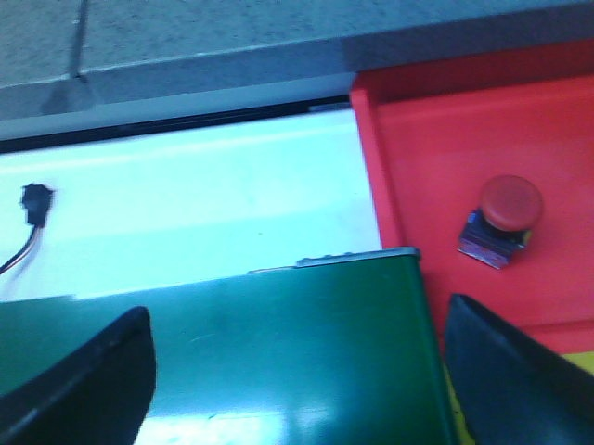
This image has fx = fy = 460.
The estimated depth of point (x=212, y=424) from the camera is 26.0 cm.
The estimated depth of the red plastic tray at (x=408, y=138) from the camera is 41.0 cm.
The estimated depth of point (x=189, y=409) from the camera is 26.4 cm.
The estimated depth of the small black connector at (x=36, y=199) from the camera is 40.5 cm.
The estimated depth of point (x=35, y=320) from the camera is 29.5 cm.
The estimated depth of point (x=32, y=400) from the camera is 7.4 cm.
